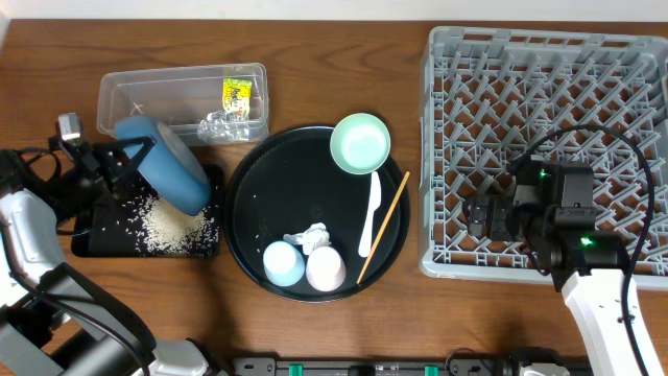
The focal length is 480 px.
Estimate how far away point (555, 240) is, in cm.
55.4
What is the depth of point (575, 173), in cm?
57.6
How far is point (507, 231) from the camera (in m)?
0.71
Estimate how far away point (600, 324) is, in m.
0.48
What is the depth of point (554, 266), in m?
0.55
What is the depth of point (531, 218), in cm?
65.5
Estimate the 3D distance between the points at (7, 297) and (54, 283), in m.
0.05
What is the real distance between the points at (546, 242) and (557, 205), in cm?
6.4
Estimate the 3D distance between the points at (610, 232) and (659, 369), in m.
0.16
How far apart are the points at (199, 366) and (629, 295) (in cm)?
54.7
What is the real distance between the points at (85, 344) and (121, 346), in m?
0.03
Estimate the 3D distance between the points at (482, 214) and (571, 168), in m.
0.17
